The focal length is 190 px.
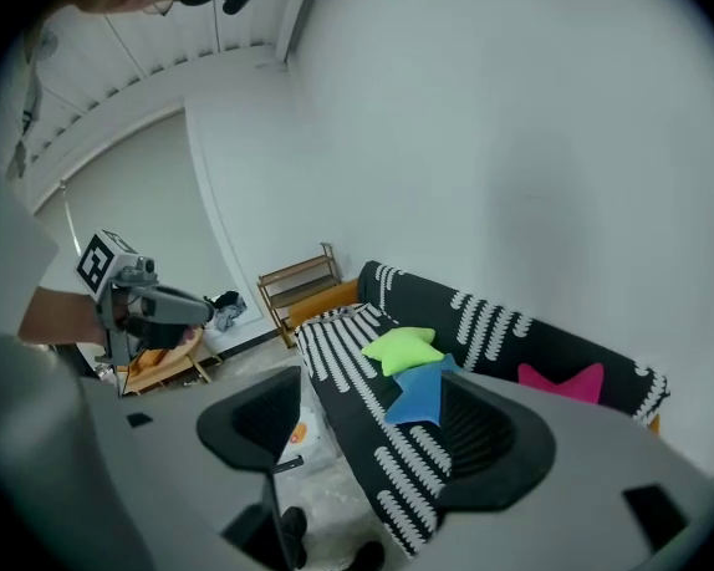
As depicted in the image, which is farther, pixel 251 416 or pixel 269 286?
pixel 269 286

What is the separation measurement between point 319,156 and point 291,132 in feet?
1.23

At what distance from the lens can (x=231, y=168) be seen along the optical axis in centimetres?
133.3

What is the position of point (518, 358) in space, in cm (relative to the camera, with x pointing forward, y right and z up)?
(47.5, 51.8, -24.3)

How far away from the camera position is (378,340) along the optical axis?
2.739 ft

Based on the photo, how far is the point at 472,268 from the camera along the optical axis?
640mm

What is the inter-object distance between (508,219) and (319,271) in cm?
172.6

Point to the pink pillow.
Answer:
(584,386)

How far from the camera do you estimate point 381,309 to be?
124.6 cm

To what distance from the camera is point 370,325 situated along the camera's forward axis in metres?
1.13

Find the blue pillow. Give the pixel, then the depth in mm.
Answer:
(421, 391), 543 mm

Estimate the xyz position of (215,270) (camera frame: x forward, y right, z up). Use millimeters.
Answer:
(1644, -1407, 140)

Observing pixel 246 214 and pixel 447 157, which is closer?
pixel 447 157

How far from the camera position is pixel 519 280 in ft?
1.58

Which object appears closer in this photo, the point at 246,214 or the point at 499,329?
the point at 499,329

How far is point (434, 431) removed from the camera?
0.50 m

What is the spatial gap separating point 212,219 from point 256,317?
1.04 metres

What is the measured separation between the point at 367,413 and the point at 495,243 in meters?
0.75

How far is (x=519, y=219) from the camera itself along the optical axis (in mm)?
419
